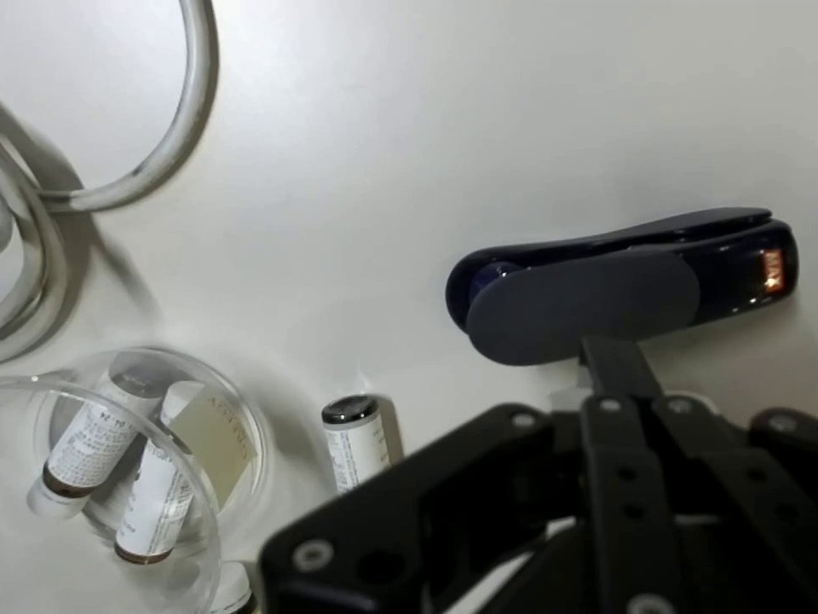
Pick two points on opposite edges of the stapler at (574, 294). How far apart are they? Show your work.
Physical span: about 13.3 cm
Endpoints: (452, 316), (798, 256)
Apparent span = sqrt((798 - 452)^2 + (316 - 256)^2) = 351 px
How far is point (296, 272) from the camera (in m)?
0.265
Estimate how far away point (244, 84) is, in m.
0.247
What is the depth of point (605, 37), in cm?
24.7
